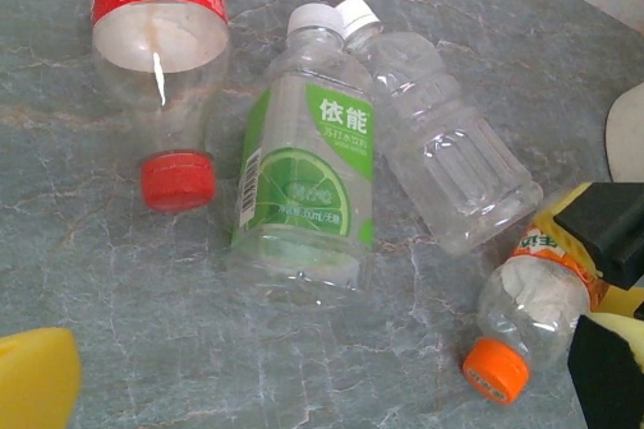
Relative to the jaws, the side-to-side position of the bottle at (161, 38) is 2.7 inches to the left.
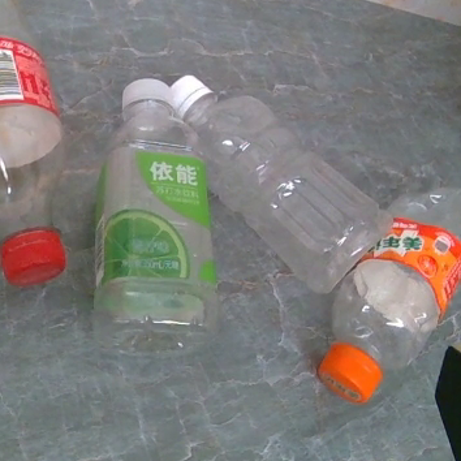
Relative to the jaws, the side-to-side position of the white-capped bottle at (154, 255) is 0.6 inches to the left.
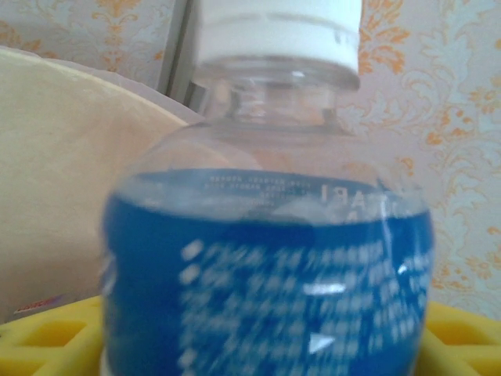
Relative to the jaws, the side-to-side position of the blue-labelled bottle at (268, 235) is 0.1 inches to the right.
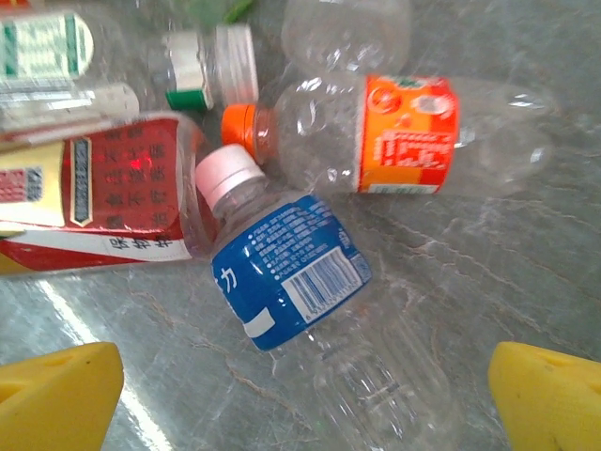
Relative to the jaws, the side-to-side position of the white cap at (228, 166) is 1.4 inches to the left.
